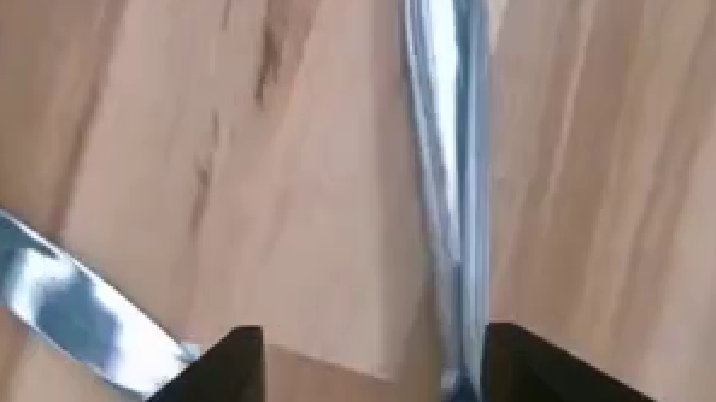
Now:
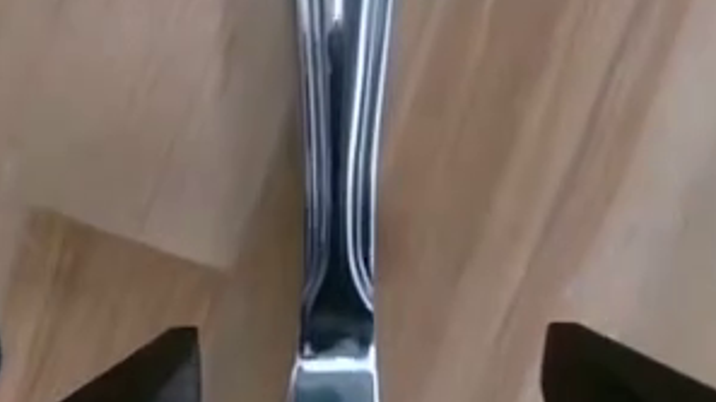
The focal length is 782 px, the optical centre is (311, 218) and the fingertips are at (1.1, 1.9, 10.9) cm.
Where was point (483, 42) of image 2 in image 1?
[550, 218]
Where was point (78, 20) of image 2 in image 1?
[292, 229]
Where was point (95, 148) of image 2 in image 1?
[302, 303]
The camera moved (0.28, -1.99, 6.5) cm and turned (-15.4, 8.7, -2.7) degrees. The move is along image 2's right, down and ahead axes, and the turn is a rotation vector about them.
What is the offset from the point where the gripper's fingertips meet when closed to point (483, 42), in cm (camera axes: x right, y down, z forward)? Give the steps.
Match in image 1: (550, 218)
Lens distortion: small
Without the rotation = (550, 218) rotated by (15.4, -8.7, 2.7) degrees = (435, 15)
Shift in x = 435 - 483 = -48 px
Pixels from centre = 435 - 311 = 124 px
Depth = (focal length * move right - pixels from centre * move ahead) / shift = (782 * 0.28 - 124 * 6.5) / (-48) = (218.96 - 806) / (-48) = -587.04 / (-48) = 12.2 cm
Right of the camera = (x - centre x) * depth / focal length = (483 - 311) * 12.2 / 782 = 2.7 cm
Down from the camera = (y - centre y) * depth / focal length = (42 - 218) * 12.2 / 782 = -2.7 cm
Offset = (right, down, depth) - fingertips = (2.7, -2.7, 12.2) - (1.1, 1.9, 10.9) = (1.6, -4.6, 1.3) cm
Would the fingertips close on that exact spot? no
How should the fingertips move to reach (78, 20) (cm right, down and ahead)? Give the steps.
Match in image 1: (292, 229)
Lens distortion: small
Without the rotation = (292, 229) rotated by (15.4, -8.7, 2.7) degrees = (173, 9)
Shift in x = 173 - 78 = 95 px
Pixels from centre = 173 - 311 = -138 px
Depth = (focal length * move right - pixels from centre * move ahead) / shift = (782 * 0.28 - (-138) * 6.5) / 95 = (218.96 - (-897)) / 95 = 1115.96 / 95 = 11.7 cm
Right of the camera = (x - centre x) * depth / focal length = (78 - 311) * 11.7 / 782 = -3.5 cm
Down from the camera = (y - centre y) * depth / focal length = (20 - 218) * 11.7 / 782 = -3.0 cm
Offset = (right, down, depth) - fingertips = (-3.5, -3.0, 11.7) - (1.1, 1.9, 10.9) = (-4.6, -4.9, 0.8) cm
Would the fingertips close on that exact spot? no
